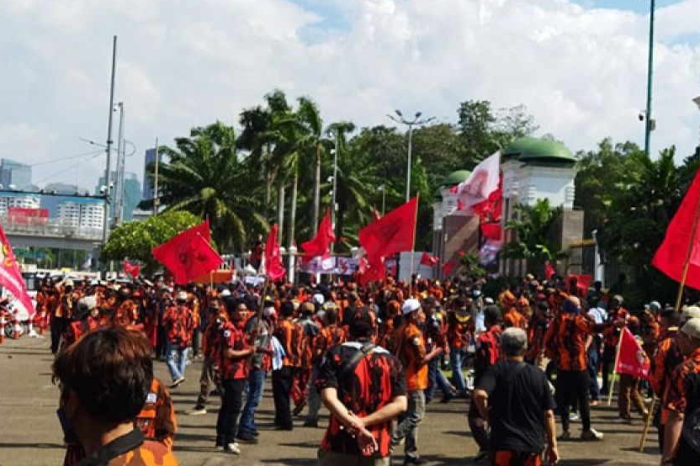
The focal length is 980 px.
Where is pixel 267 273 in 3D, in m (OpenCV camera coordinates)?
(-1.15, 0.57, 13.85)

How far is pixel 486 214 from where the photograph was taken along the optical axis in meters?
41.1

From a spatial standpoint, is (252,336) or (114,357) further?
(252,336)

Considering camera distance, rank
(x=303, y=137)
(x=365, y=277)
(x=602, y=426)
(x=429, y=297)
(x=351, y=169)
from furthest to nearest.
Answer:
(x=351, y=169) > (x=303, y=137) > (x=365, y=277) > (x=429, y=297) > (x=602, y=426)

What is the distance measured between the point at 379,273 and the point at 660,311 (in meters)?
7.77

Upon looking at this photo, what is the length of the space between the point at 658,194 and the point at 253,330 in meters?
14.4

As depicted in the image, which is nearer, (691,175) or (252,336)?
(252,336)

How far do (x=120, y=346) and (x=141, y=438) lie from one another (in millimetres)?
263

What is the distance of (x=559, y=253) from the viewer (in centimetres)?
3215

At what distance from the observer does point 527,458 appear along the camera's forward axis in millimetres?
6693

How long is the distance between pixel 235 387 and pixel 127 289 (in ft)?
44.5

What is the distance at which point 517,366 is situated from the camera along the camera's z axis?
689 cm

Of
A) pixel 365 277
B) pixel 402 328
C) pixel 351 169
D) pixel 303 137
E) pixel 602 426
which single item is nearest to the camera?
pixel 402 328

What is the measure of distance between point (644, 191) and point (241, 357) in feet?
48.3

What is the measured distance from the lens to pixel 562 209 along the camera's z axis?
34157mm

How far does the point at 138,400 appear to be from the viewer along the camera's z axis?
2780mm

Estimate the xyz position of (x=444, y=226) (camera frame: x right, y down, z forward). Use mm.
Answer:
(4750, -316, 49019)

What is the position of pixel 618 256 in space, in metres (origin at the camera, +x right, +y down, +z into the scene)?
(6.73, 0.58, 24.26)

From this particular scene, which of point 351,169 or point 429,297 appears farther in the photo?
point 351,169

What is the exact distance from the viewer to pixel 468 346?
63.8 feet

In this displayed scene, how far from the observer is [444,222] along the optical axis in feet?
161

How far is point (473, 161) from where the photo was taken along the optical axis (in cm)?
7612

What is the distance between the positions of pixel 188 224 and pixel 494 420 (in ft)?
146
